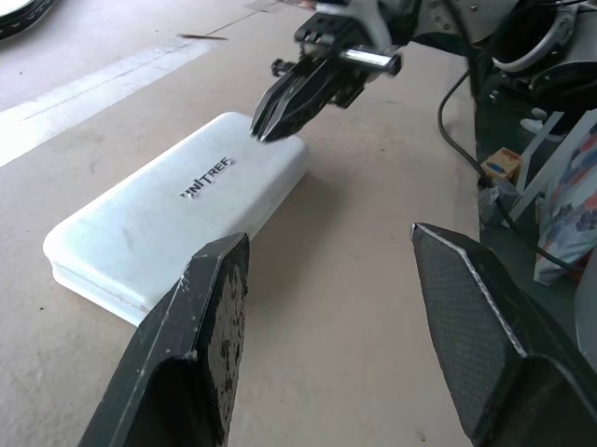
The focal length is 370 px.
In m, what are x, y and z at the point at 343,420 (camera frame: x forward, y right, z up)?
(0.171, 0.020, -0.092)

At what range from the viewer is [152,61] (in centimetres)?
41.7

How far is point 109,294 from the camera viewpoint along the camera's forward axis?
186mm

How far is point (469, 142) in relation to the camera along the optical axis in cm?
41.3

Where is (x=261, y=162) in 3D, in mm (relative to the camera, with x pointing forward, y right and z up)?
(271, -28, 46)

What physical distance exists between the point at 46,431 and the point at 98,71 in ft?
1.183

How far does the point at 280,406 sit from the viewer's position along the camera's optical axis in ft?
0.557

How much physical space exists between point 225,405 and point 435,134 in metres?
0.405

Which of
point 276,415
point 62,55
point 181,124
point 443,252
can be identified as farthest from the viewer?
point 62,55

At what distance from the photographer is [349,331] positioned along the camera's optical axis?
208 mm

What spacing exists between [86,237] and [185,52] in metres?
0.329

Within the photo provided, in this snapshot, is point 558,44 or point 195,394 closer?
point 195,394

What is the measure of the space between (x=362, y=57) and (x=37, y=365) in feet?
0.785

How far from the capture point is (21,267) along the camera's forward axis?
199mm

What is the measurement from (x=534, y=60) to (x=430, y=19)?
0.328 ft

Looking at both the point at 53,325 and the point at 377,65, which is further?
the point at 377,65

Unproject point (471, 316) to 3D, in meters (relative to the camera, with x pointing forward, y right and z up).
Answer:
(0.070, 0.033, -0.018)

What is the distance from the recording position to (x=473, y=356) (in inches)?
2.72

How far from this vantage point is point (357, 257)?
25.3cm

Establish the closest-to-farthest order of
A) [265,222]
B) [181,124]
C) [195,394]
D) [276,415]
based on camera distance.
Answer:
[195,394] → [276,415] → [265,222] → [181,124]

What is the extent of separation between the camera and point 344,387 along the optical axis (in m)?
0.183

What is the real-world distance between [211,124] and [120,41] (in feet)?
0.824

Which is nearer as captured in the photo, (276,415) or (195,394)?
(195,394)
